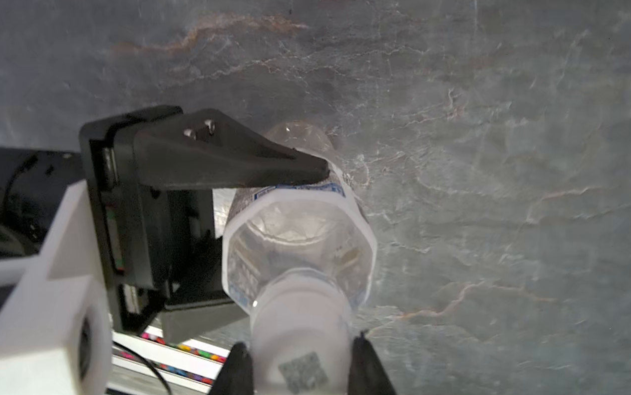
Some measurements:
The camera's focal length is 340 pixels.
Checking the spot at x=399, y=278 against the spot at x=316, y=365, the one with less depth is the spot at x=316, y=365.
Measured point to point, the white cap at x=301, y=364 and the spot at x=399, y=278 are 25 centimetres apart.
Of the white cap at x=301, y=364 and the spot at x=449, y=188, the one farther from the camera is the spot at x=449, y=188.
The camera is separated from the spot at x=25, y=389 by 8 centimetres.
